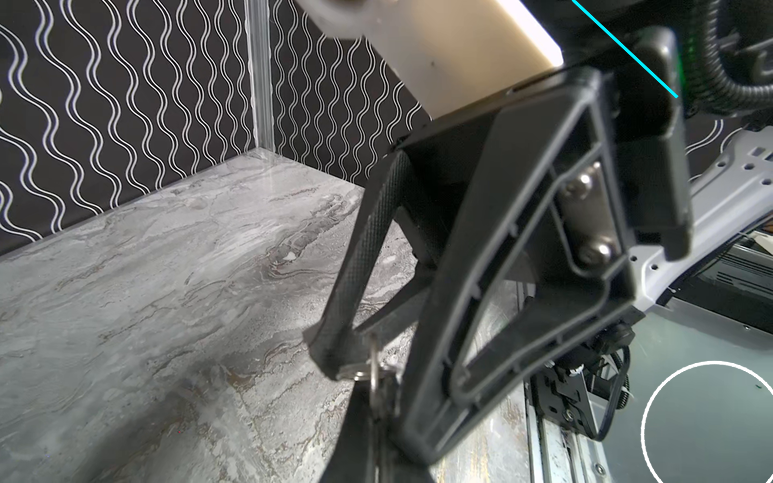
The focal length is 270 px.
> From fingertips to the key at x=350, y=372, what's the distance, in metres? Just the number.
0.013
